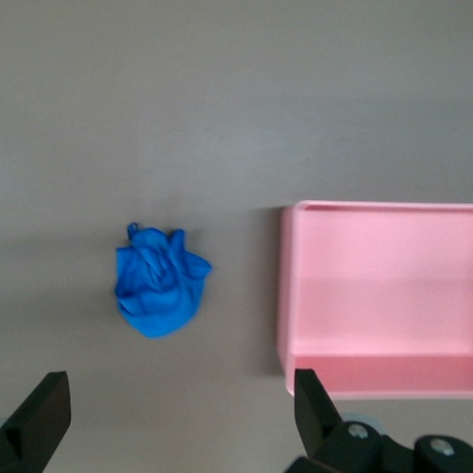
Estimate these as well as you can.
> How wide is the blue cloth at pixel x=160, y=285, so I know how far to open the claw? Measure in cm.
11.9 cm
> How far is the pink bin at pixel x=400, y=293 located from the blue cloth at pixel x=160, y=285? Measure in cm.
34.9 cm
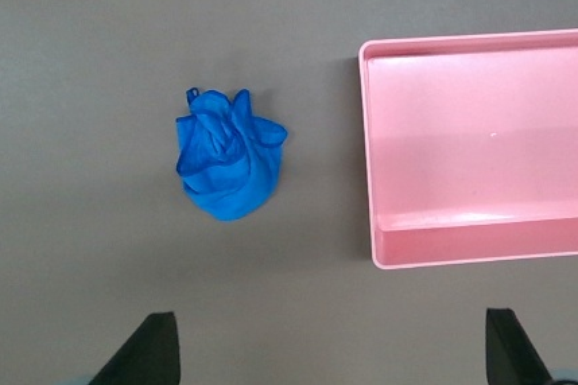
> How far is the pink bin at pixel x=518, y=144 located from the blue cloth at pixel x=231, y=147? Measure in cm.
34.5 cm
